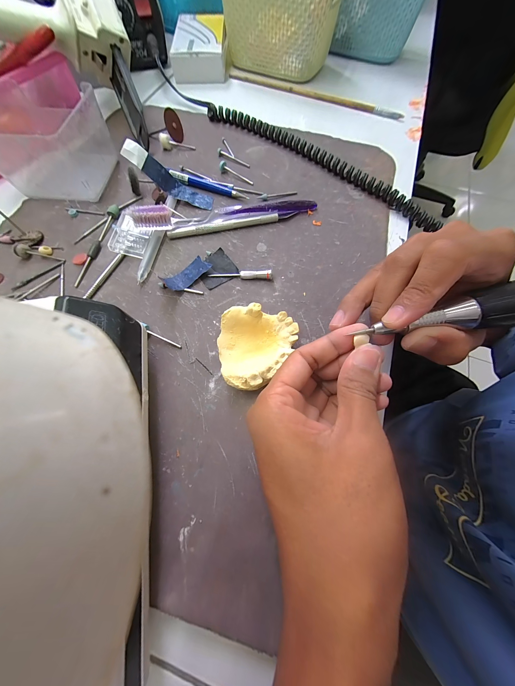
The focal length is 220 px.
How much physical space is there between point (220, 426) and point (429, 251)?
16.4 cm

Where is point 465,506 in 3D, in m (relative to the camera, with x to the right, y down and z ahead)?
(0.196, 0.155, 0.207)

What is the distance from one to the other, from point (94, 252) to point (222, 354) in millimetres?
170

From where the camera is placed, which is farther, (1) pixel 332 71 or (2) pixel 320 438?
(1) pixel 332 71

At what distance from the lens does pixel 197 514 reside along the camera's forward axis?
0.140 metres

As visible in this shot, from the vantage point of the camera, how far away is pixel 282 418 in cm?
11.0

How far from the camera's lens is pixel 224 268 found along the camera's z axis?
0.210 meters

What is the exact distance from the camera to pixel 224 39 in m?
0.340

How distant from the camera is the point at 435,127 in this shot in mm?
832

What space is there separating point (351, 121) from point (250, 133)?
0.561ft

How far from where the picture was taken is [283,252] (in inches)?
8.69

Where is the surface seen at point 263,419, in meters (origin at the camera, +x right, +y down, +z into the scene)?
(0.003, 0.039, 0.112)

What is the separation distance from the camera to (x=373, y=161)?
0.278 m

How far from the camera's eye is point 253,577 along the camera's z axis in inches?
4.99

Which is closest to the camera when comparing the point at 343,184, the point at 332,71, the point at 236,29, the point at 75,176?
the point at 75,176

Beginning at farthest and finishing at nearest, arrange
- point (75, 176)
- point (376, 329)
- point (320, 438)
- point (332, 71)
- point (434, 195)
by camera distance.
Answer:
point (434, 195) > point (332, 71) > point (75, 176) > point (376, 329) > point (320, 438)

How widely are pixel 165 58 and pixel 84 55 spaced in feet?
0.567

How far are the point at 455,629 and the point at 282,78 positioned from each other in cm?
66.2

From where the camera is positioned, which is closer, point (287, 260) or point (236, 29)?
point (287, 260)

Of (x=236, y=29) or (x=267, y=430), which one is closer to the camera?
(x=267, y=430)

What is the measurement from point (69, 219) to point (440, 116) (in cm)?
139.0

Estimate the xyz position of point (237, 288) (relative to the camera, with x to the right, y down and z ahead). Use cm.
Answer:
(-1.9, -5.1, 20.4)

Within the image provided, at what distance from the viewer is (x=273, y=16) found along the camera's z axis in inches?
11.59
